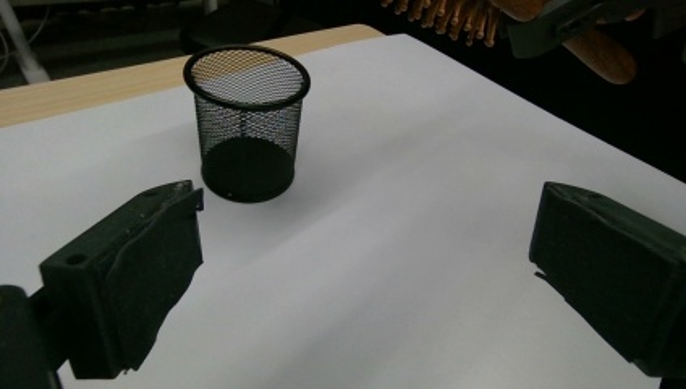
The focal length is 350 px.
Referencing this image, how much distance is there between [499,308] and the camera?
0.28 metres

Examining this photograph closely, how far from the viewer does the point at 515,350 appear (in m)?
0.25

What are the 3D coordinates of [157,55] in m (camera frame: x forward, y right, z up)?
(1.588, -0.844, 0.632)

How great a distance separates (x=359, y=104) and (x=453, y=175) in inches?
5.83

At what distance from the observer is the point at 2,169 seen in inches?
10.85

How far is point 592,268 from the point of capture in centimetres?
7.4

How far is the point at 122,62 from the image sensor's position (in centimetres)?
150.7

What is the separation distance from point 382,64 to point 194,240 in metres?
0.50

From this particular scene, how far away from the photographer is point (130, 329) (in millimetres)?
66

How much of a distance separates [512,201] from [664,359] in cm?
32.8

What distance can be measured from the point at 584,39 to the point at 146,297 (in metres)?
0.26

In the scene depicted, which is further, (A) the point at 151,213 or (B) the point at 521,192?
(B) the point at 521,192

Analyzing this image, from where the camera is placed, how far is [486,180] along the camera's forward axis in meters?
0.38

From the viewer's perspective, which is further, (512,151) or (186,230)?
(512,151)

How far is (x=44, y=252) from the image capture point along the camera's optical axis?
9.32 inches

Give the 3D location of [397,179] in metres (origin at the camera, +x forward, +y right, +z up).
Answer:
(0.356, 0.055, 0.016)

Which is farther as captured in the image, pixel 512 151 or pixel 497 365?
pixel 512 151

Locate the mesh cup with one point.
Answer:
(246,122)
